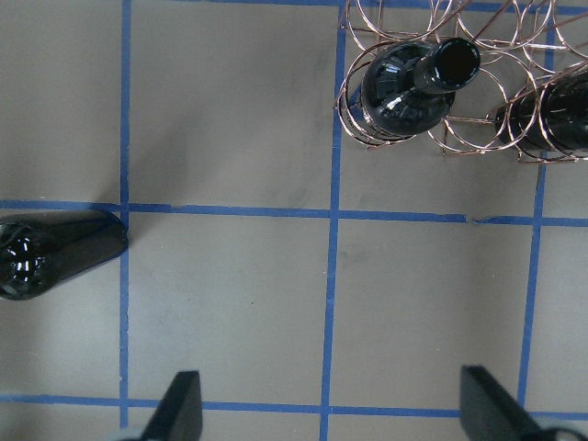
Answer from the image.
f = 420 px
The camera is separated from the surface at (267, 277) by 0.503 meters.
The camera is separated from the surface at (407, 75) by 0.295 meters.
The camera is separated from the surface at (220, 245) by 0.499 meters.
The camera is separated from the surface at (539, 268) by 0.500 meters.
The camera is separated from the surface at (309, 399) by 0.516 meters.
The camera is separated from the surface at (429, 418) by 0.517 meters.
